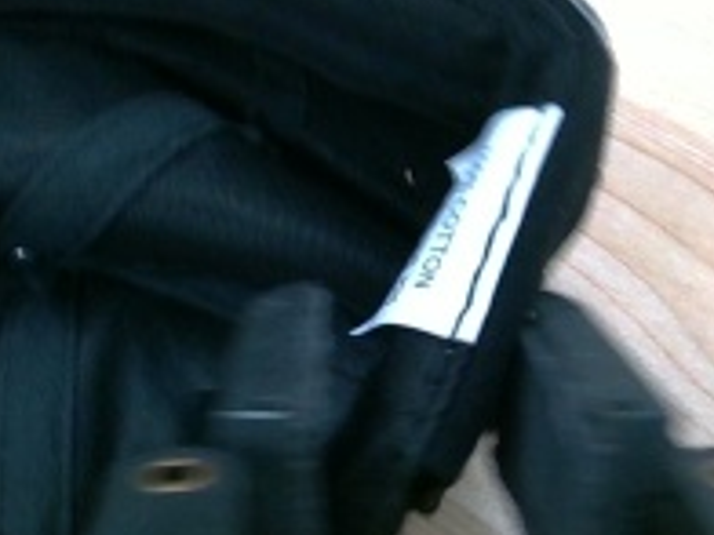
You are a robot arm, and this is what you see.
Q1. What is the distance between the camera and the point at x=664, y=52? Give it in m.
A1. about 0.185 metres

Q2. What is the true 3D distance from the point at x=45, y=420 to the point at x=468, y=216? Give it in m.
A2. about 0.076 metres

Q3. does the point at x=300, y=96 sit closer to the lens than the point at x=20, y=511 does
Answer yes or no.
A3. no

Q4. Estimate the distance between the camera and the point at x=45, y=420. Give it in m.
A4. about 0.124 metres

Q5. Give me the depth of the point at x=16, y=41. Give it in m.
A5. about 0.157 metres

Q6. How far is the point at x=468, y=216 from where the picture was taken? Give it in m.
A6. about 0.093 metres

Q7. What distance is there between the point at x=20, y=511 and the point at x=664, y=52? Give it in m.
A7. about 0.164 metres

